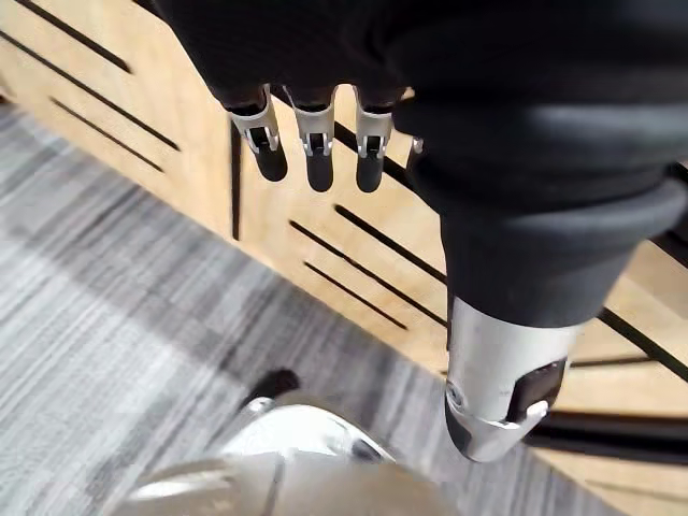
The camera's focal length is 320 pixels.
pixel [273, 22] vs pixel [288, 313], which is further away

pixel [288, 313]

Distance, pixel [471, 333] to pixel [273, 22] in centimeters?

8.9 centimetres

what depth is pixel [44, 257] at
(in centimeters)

58.9 centimetres

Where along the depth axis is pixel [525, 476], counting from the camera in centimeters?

76.3 centimetres

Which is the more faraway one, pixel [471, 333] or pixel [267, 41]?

pixel [471, 333]

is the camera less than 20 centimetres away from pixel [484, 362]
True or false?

true

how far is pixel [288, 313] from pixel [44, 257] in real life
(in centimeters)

45.2 centimetres

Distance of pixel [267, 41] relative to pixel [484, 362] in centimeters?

9.9 centimetres

